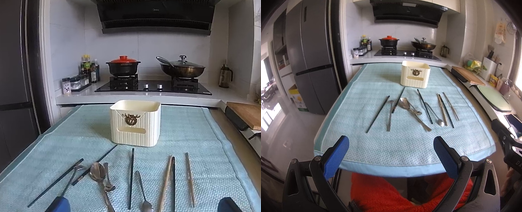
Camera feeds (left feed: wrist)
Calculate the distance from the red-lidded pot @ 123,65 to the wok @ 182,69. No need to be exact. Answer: Around 40cm.
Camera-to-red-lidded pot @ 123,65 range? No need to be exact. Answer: Around 124cm.
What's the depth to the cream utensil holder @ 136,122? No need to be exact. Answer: Around 57cm.
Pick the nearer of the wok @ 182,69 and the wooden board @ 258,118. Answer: The wooden board.
